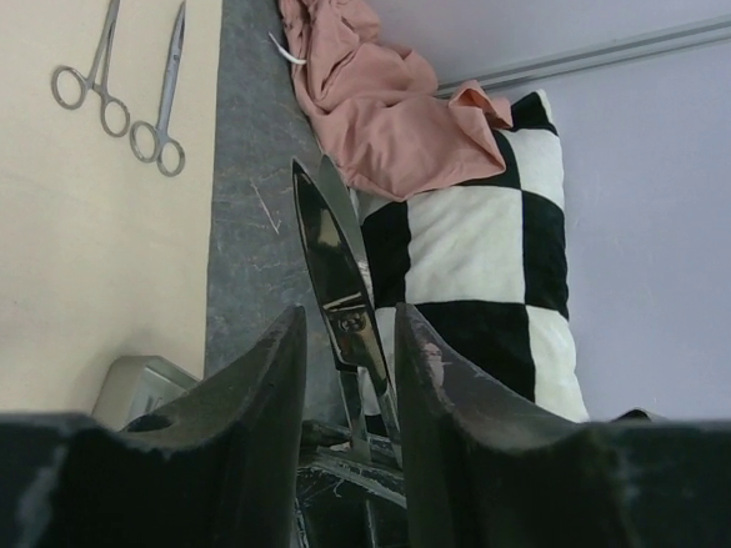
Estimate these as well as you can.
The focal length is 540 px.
(1) Does reaching the scissors at [88, 83] mean moving the hand left or right? Answer in JSON.
Solution: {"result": "left"}
(2) By how much should the gripper move forward to bring its tips level with the scissors at [88, 83], in inches? Answer in JSON.
Solution: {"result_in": 9.4}
